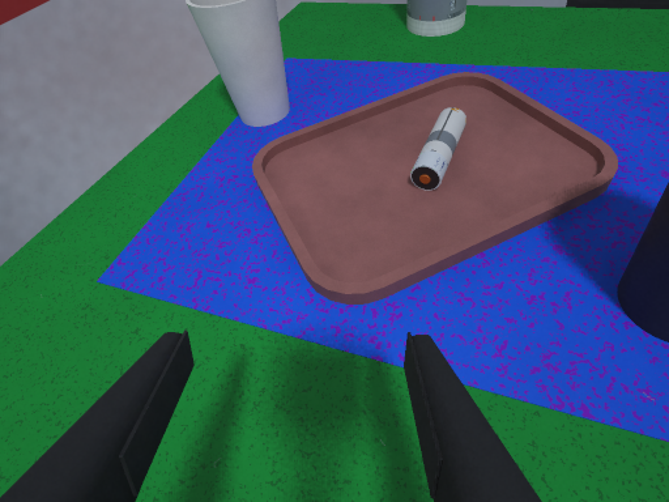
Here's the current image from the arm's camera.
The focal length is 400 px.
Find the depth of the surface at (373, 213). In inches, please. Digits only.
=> 10.5
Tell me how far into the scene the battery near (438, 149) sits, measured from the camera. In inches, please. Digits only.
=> 10.6
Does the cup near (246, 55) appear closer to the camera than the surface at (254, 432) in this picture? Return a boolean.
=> False
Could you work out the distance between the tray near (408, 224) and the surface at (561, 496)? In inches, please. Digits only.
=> 6.2
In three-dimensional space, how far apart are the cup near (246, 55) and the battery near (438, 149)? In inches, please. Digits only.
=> 6.4
